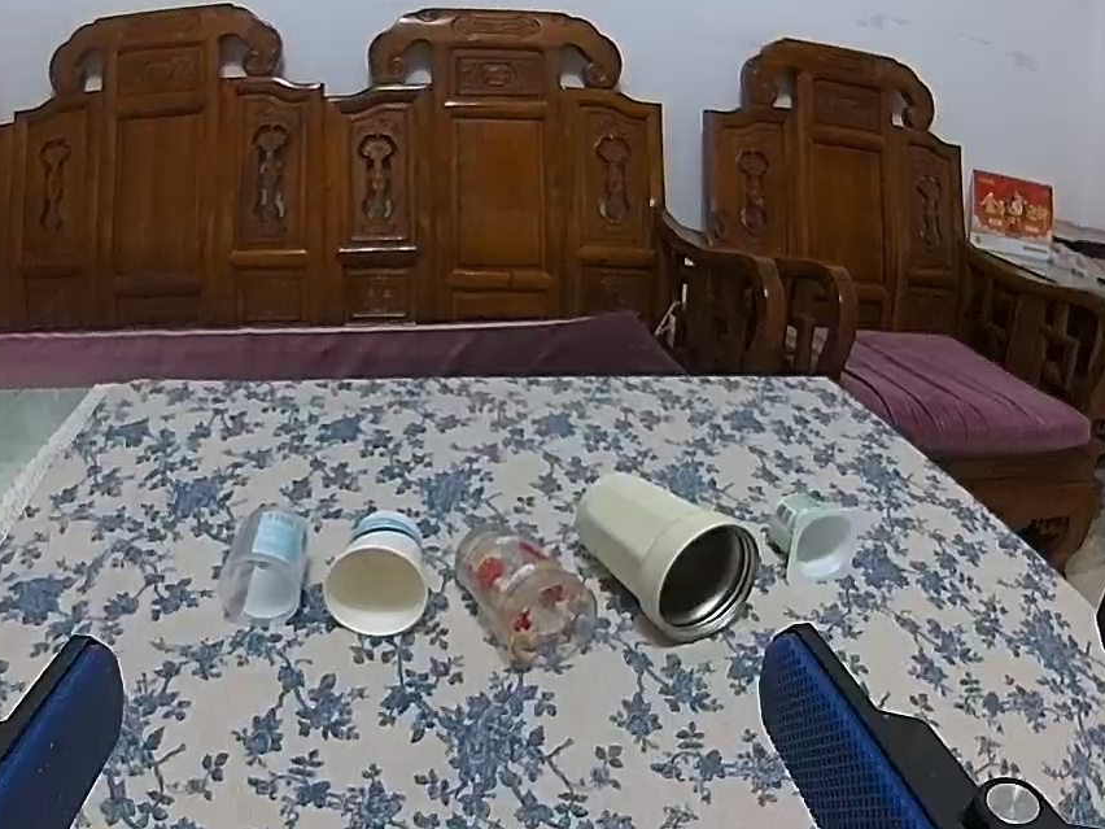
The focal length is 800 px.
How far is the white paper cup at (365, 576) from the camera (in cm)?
55.8
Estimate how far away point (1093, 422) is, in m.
1.186
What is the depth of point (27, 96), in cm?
151.7
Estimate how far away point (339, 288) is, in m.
1.589
